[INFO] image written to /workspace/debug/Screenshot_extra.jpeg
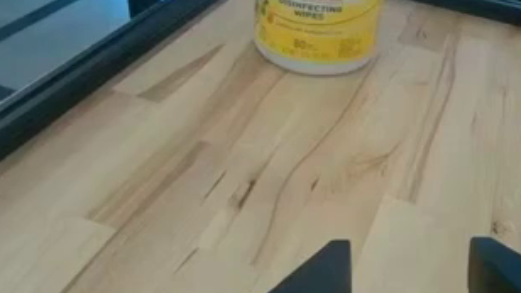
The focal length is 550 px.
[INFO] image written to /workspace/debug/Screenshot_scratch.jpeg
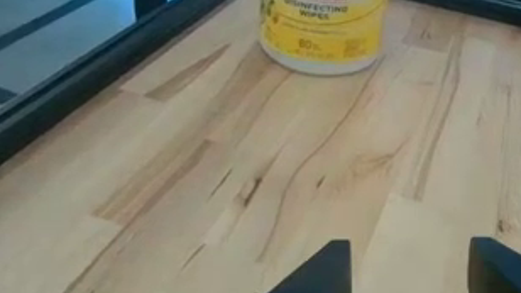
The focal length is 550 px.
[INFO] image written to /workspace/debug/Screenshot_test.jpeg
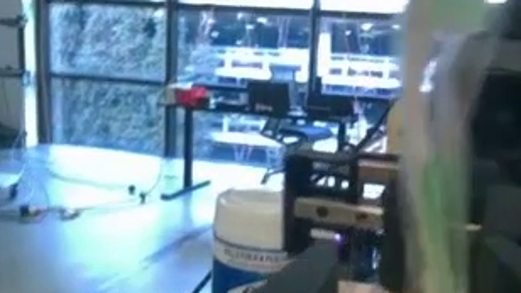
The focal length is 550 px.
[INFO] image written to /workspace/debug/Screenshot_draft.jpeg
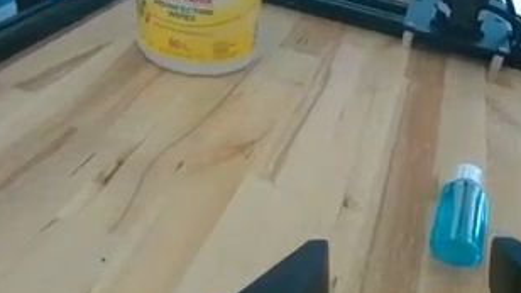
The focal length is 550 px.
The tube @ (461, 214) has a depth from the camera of 35 cm.
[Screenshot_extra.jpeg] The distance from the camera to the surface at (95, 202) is 34 cm.
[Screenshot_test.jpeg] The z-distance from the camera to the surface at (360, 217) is 26 cm.
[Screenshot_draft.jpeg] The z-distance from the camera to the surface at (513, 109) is 52 cm.
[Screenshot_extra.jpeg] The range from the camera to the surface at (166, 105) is 42 cm.
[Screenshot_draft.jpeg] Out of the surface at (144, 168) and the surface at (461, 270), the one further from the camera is the surface at (144, 168).
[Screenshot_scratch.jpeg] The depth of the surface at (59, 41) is 235 cm.
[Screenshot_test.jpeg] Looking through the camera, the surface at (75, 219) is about 426 cm away.
